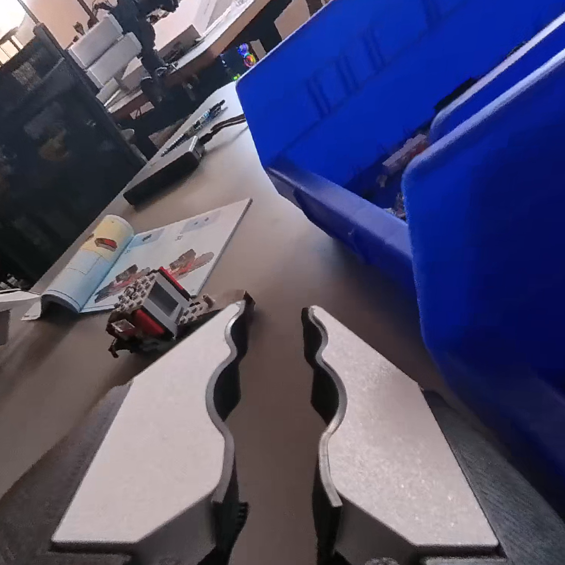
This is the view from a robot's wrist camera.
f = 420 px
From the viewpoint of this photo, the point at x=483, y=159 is 11 centimeters away.
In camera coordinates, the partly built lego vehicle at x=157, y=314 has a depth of 28 centimeters.
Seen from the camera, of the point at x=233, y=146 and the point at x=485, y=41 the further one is the point at x=233, y=146.
